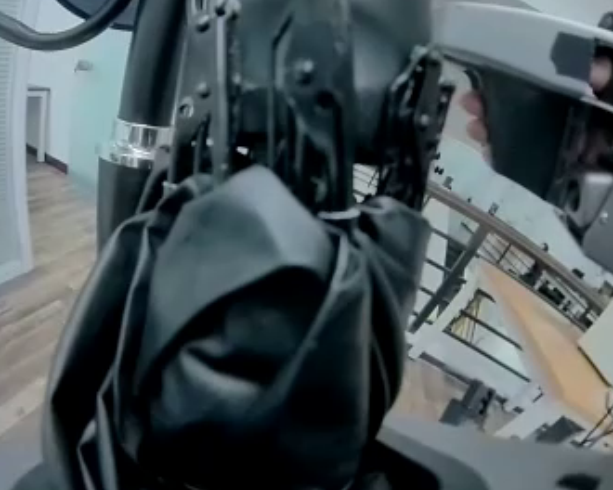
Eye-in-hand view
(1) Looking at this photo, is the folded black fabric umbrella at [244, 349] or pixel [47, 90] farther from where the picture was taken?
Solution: pixel [47, 90]
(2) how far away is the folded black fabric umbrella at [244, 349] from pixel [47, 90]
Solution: 3.24 m
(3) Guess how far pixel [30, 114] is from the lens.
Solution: 1.84 m
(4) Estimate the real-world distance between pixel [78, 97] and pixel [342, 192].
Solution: 2.72 m
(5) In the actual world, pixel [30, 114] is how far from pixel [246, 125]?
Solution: 3.48 m
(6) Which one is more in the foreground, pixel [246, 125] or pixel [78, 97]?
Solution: pixel [246, 125]
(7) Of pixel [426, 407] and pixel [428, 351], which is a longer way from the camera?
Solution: pixel [428, 351]
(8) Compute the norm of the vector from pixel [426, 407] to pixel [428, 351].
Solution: 0.48 m
